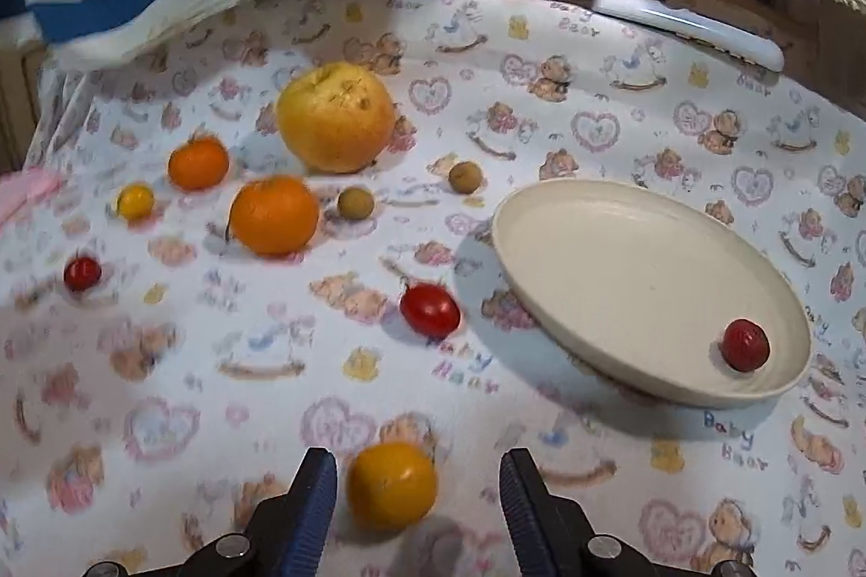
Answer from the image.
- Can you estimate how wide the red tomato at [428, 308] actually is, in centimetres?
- 2.2 cm
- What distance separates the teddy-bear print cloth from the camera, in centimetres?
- 15.2 cm
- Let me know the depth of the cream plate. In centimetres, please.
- 23.6 cm
